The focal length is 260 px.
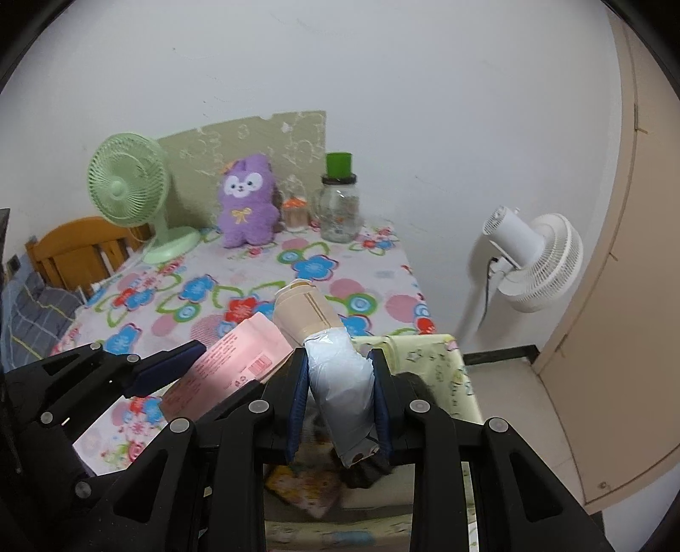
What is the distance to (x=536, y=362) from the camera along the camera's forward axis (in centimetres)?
103.3

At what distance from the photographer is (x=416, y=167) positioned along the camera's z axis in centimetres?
58.8

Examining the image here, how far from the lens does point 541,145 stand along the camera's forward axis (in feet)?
1.649

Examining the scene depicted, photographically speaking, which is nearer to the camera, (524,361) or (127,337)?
(127,337)

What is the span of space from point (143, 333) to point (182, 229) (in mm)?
378

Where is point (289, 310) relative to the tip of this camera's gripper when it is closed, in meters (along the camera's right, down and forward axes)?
(-0.025, -0.027, 0.001)

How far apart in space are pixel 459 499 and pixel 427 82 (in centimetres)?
70.7

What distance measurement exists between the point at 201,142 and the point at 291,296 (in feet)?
2.093

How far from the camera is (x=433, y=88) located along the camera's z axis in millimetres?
458

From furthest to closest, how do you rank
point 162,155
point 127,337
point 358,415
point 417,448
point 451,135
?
point 451,135 > point 162,155 > point 127,337 > point 358,415 > point 417,448

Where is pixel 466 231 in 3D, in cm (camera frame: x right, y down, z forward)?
(38.0, -17.6, 69.3)

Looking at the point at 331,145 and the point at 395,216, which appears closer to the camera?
the point at 331,145

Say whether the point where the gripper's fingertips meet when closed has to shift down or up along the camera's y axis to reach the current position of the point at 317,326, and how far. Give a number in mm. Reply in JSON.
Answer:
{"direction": "up", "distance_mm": 20}

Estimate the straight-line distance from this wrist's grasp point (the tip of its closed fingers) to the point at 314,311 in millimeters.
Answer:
30

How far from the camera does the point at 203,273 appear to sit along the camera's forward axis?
47.5 centimetres

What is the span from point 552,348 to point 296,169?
4.318 ft

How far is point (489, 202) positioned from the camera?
633 mm

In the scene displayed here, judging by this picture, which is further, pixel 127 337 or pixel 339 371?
pixel 127 337

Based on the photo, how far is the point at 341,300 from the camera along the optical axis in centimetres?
40.4

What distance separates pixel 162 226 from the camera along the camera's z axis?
53.2cm

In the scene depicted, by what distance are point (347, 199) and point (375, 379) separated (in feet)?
1.503

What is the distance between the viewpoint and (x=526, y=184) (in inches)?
23.04

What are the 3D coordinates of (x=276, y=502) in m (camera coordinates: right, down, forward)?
(-0.052, 0.179, 0.164)

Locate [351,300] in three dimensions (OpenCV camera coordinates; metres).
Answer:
(0.020, 0.015, 0.404)

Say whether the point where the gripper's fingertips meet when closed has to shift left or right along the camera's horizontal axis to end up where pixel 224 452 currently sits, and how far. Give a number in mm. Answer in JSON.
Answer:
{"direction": "left", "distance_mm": 32}

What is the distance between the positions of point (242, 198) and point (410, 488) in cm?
57.2

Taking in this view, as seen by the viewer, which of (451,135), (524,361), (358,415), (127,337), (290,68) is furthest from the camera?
(524,361)
